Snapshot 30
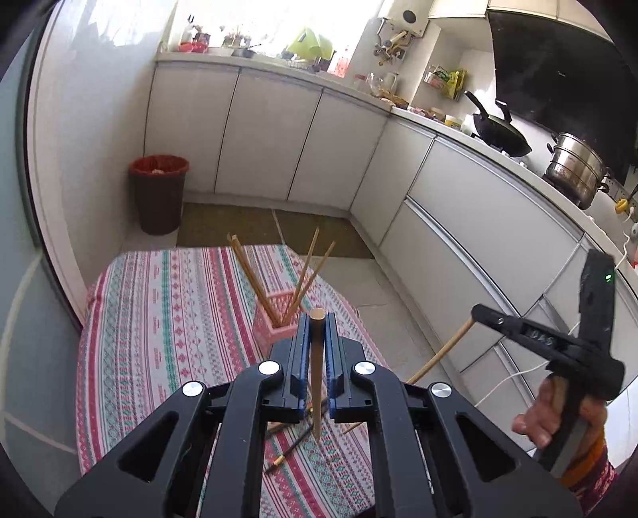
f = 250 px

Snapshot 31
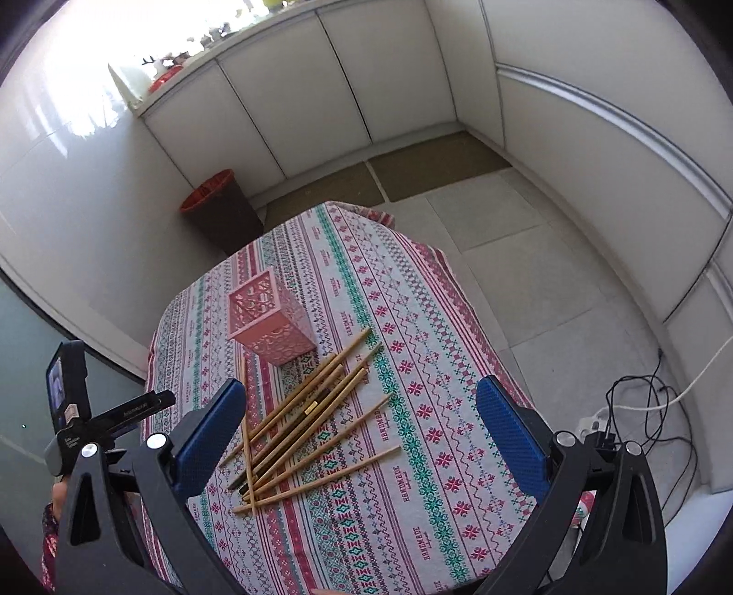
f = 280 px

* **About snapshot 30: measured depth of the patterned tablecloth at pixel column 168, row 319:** 40 cm
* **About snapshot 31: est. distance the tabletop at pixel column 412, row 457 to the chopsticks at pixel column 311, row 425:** 12 cm
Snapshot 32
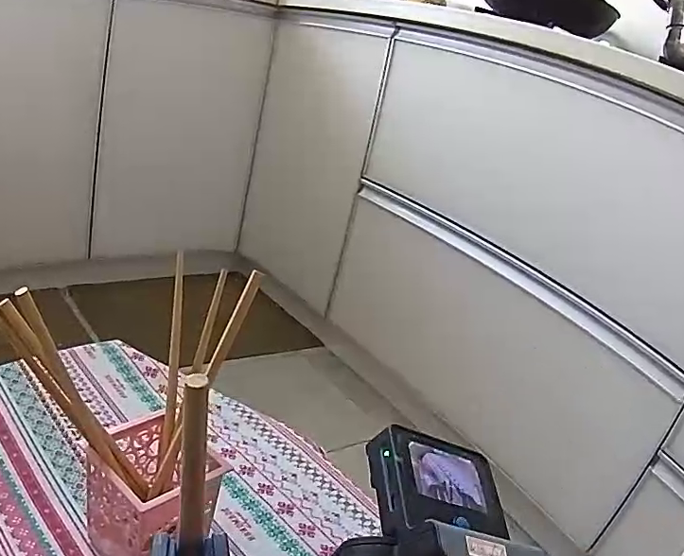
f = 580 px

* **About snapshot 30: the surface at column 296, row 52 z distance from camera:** 104 cm
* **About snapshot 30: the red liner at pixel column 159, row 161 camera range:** 88 cm
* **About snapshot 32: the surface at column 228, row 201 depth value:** 146 cm
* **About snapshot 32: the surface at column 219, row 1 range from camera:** 121 cm
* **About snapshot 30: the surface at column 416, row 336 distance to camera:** 96 cm
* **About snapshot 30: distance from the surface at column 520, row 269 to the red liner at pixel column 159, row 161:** 145 cm
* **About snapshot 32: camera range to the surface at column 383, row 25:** 108 cm
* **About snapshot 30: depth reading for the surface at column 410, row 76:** 128 cm
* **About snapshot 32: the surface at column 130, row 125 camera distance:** 120 cm
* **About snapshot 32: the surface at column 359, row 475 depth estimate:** 96 cm
